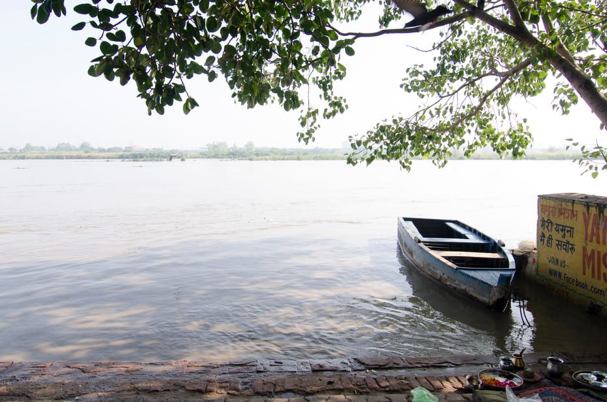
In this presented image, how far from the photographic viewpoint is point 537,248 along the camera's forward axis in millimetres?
8882

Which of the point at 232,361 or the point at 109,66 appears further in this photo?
the point at 232,361

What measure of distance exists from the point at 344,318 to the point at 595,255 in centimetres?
403

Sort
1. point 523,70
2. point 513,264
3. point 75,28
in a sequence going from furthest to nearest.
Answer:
point 523,70
point 513,264
point 75,28

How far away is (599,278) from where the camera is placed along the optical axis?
7.15 meters

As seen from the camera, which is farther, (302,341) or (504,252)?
(504,252)

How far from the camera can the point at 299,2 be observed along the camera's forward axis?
15.3 feet

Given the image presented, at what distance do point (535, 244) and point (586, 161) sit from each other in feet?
7.26

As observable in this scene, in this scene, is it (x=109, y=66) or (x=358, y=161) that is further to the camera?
(x=358, y=161)

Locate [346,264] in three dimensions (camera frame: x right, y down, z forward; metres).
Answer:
(1.18, 1.76, 12.74)

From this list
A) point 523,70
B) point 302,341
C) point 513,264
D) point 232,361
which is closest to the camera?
point 232,361

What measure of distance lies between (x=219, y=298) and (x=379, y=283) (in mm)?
3714

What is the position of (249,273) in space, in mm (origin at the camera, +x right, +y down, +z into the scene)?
(-1393, 1850, 11614)

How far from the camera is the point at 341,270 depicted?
12.0 m

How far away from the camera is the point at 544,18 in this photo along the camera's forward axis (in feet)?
27.2

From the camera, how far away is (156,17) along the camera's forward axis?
383 centimetres

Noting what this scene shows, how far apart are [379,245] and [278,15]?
1171 cm

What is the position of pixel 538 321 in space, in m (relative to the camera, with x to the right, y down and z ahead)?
(3.83, 1.98, 7.68)

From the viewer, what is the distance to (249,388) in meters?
4.40

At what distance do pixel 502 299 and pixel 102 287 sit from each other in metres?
8.20

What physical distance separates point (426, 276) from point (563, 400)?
609 cm

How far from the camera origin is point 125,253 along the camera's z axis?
45.4ft

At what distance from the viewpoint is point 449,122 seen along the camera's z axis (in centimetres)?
1158
